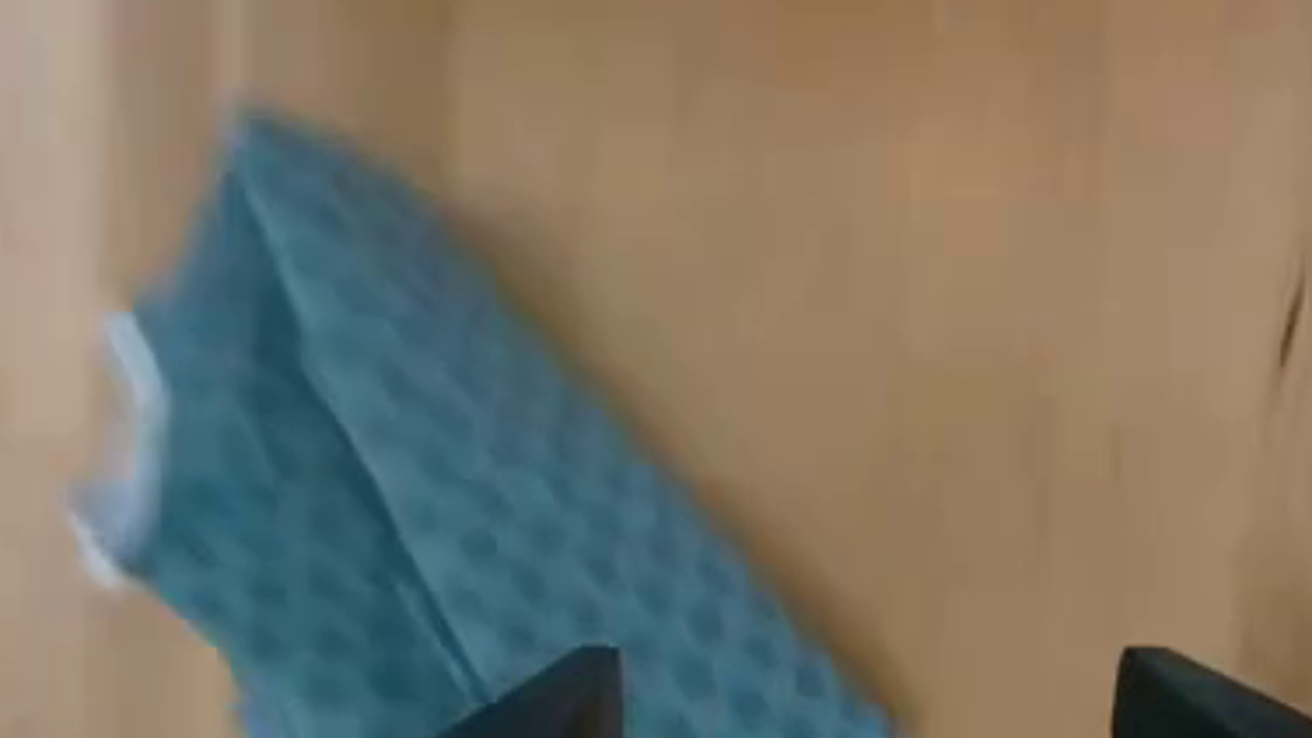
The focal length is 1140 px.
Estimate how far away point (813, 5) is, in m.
0.31
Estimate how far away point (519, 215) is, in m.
0.34
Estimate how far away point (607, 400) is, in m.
0.34
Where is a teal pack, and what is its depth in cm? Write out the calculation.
Location: (390, 508)
Endpoints: (251, 736), (608, 411)
Size in pixels = sqrt((608 - 251)^2 + (736 - 411)^2) = 483 px
True size ≈ 14.7 cm
Distance from the camera = focal length * true size / size in pixels = 1140 * 14.7 / 483 = 34.7 cm
